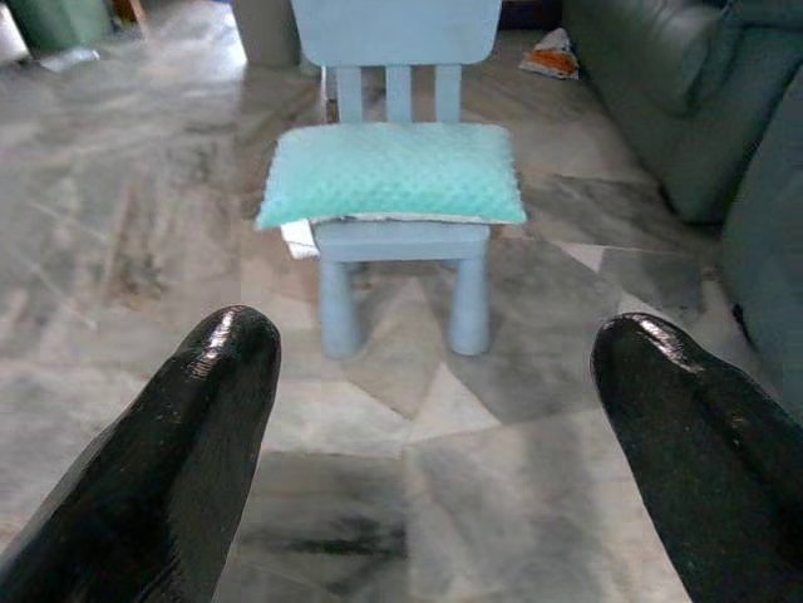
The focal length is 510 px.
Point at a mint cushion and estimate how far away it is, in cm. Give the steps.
Position in the image: (447, 172)
Edges: (269, 176), (513, 171)
Apparent span = √((513 - 269)² + (176 - 171)²) = 244 px
Actual span ≈ 38.6 cm
Distance from the camera = focal length × actual span / apparent span = 510 × 38.6 / 244 = 80.7 cm
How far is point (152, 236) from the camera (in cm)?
122.1
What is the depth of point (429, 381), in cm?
93.6
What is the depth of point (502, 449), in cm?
84.9
